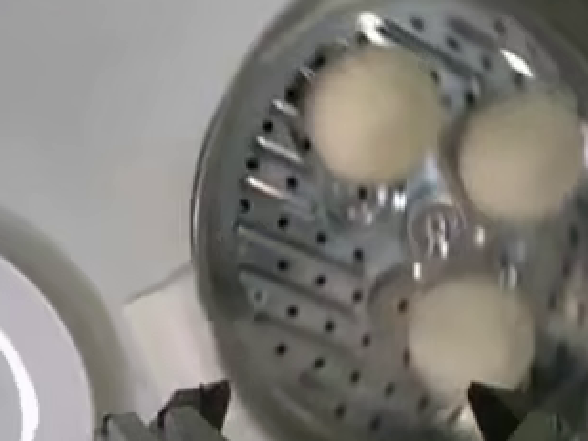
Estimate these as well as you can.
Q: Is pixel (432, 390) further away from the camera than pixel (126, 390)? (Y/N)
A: N
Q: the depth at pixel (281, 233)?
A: 36.6 cm
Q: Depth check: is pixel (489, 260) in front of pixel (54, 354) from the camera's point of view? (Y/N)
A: Y
